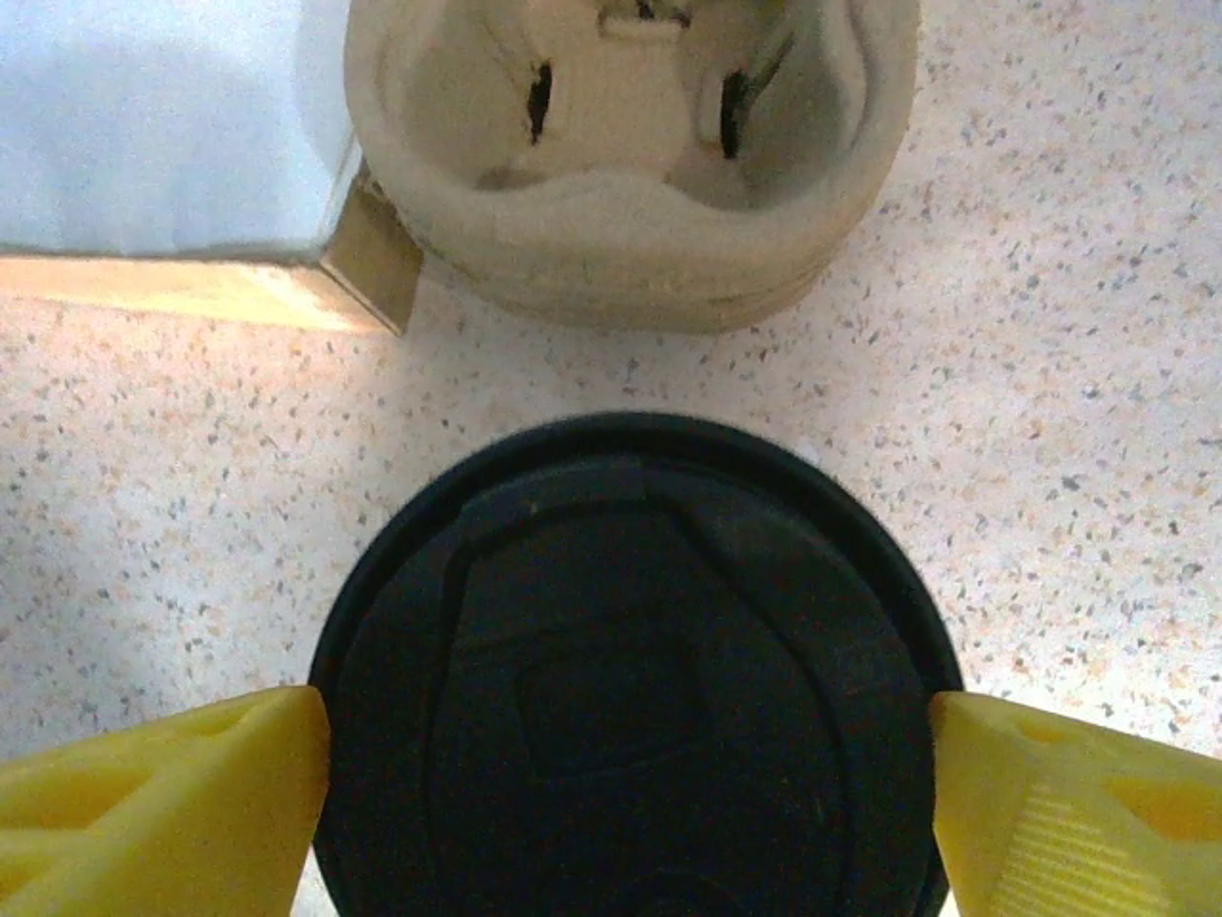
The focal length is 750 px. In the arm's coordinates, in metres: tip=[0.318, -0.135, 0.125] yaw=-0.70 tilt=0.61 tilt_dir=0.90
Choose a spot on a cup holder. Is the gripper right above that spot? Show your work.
Cup holder: at (631, 230)
Going straight down, the gripper lands at: (621, 730)
Gap right in the picture ≈ 0.001 m
Gap up in the picture ≈ 0.079 m
Picture right, in the arm's axes = (cos(yaw), sin(yaw)) = (cos(-0.70), sin(-0.70)) = (0.765, -0.644)
Picture up, in the arm's axes = (-sin(yaw), cos(yaw)) = (0.644, 0.765)
Move = gap right × picture right + gap up × picture up = 0.001 × (0.765, -0.644) + 0.079 × (0.644, 0.765) = (0.052, 0.060) m
Goal = tip + move = (0.318, -0.135) + (0.052, 0.060) = (0.370, -0.075) m
Length of the move = √(0.052² + 0.060²) = 0.079 m
Lined up (within 0.02 m)? 0.079 ≥ 0.02, so no
